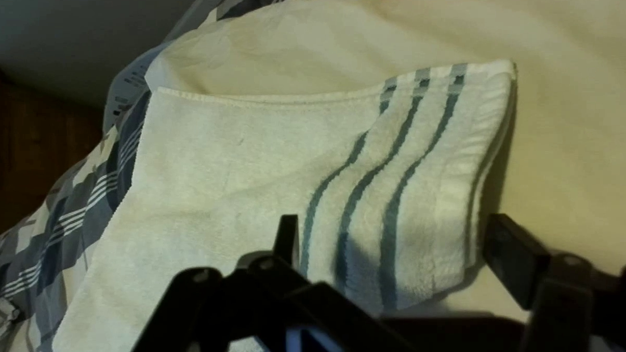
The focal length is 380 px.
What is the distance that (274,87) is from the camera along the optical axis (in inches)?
12.71

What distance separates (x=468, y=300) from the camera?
6.95 inches

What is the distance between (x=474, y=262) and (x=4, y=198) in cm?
169.0

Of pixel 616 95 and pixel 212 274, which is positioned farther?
pixel 616 95

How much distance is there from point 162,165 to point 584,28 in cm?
34.3

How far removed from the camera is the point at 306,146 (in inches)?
10.95

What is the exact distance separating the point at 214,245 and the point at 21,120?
5.809ft

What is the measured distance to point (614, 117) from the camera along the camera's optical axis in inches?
6.69

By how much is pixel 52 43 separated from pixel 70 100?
0.313m

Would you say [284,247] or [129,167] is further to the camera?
[129,167]

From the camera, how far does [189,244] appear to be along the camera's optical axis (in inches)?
10.85

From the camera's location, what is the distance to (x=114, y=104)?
173.3 centimetres

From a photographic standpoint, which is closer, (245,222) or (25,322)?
(245,222)

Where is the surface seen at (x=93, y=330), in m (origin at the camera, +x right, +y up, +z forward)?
(-0.181, -0.128, 0.317)

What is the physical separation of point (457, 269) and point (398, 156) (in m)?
0.078

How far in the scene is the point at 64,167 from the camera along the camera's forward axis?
161.8 centimetres

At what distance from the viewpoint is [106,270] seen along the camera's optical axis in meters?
0.336

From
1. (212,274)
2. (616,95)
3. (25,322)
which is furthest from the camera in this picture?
(25,322)

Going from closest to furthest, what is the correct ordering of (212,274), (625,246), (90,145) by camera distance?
(212,274)
(625,246)
(90,145)

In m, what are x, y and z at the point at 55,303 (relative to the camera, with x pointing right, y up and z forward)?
(-0.429, -0.214, 0.645)

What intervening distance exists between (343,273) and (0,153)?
1.730 meters

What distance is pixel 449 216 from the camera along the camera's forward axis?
0.168m

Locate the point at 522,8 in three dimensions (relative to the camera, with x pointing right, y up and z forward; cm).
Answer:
(12.3, 9.9, 22.2)
